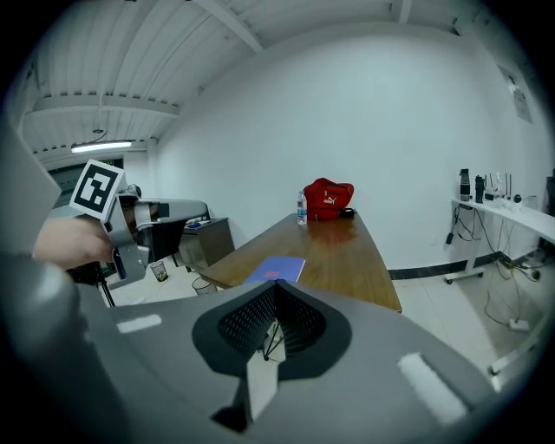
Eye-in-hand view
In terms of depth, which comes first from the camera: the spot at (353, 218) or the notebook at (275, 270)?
The notebook at (275, 270)

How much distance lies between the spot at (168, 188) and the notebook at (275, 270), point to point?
Approximately 310.7 cm

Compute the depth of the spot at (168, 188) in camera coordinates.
Approximately 228.5 cm

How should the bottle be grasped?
Gently, around its middle.

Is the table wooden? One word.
Yes

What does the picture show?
A gripper's view of a room with a brown table holding a red bag, a bottle and a blue book-like item, with another gripper at the left and a white table at the right.

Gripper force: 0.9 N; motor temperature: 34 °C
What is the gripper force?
The gripper force is 0.9 N.

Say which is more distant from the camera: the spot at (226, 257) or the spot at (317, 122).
The spot at (317, 122)

